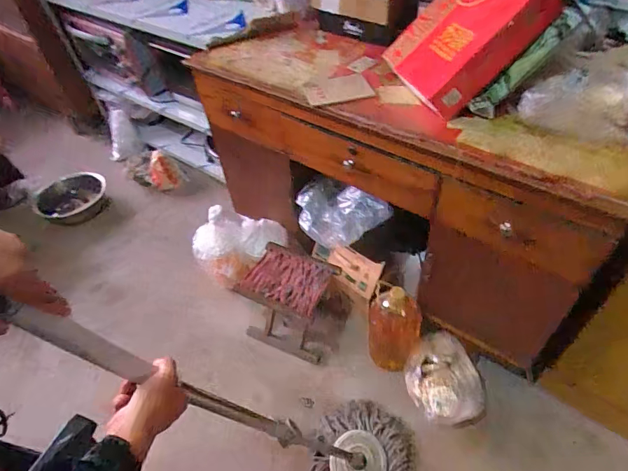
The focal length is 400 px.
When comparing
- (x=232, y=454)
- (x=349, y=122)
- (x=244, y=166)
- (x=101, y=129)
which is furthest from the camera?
(x=101, y=129)

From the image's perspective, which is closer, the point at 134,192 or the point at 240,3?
the point at 240,3

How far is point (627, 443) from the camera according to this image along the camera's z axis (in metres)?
1.03

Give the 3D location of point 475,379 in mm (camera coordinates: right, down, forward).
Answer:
(492, 438, 1208)

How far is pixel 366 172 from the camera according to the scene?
108.5 centimetres

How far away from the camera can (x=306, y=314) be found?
1.26 meters

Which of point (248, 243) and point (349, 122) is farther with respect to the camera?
point (248, 243)

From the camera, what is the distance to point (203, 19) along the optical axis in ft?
4.77

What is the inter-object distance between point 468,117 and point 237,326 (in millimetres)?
1105

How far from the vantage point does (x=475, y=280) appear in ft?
3.48

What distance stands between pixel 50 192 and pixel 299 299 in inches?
59.47

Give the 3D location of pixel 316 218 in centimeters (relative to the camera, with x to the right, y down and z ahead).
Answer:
(0.9, -6.2, 136.3)

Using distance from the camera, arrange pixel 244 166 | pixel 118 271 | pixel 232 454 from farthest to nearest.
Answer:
pixel 118 271, pixel 244 166, pixel 232 454

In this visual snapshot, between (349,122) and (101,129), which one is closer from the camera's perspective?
(349,122)

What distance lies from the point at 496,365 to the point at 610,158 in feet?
2.28

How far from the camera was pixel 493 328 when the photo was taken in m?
1.14

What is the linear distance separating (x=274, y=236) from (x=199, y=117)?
776 millimetres

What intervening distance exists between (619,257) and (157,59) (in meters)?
1.85

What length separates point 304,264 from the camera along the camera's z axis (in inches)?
53.10

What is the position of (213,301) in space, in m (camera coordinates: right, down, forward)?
(-0.398, 0.263, 1.643)

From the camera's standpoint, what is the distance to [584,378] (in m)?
1.03

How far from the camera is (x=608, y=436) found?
3.438 ft

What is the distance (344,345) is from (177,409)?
2.873ft
